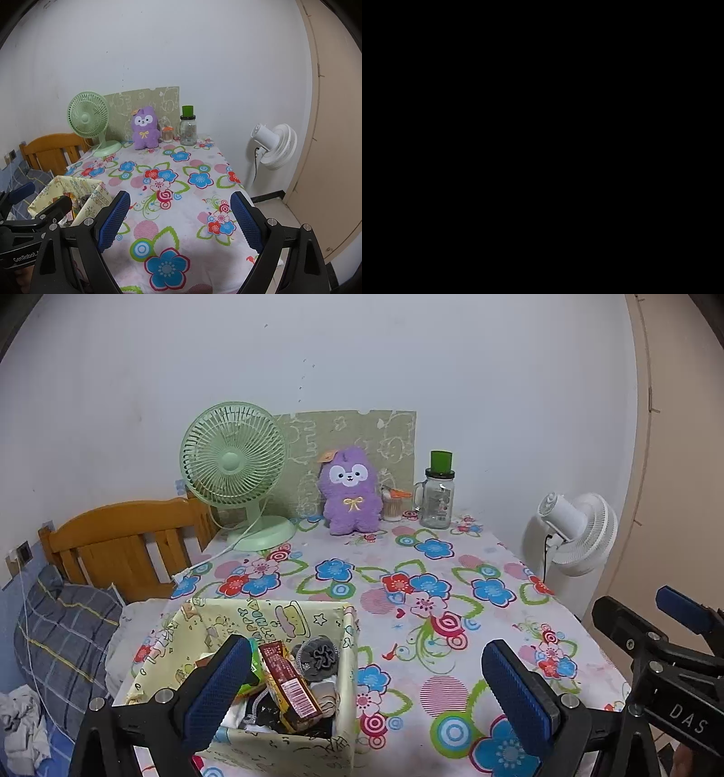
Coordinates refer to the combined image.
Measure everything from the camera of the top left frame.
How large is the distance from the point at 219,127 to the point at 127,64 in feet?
2.049

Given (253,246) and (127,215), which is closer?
(253,246)

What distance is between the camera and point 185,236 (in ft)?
0.850

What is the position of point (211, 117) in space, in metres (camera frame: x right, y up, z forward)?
(0.181, 0.212, 0.752)

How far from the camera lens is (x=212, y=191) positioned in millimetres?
381

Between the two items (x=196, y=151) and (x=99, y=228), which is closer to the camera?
(x=99, y=228)

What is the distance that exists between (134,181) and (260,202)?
125.8 centimetres

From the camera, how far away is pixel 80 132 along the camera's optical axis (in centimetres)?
51.1

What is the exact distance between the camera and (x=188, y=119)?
23.99 inches

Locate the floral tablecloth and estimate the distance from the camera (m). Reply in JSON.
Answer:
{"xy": [181, 176], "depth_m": 0.453}

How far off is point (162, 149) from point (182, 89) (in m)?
0.335

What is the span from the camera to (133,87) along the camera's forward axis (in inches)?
25.43

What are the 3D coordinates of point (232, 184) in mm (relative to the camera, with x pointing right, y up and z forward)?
(162, -91, 400)

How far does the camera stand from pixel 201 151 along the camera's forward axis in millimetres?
611

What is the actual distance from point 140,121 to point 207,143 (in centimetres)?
34.8

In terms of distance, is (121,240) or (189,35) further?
(189,35)

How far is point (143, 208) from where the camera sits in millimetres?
334

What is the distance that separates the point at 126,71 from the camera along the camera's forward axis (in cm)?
59.9
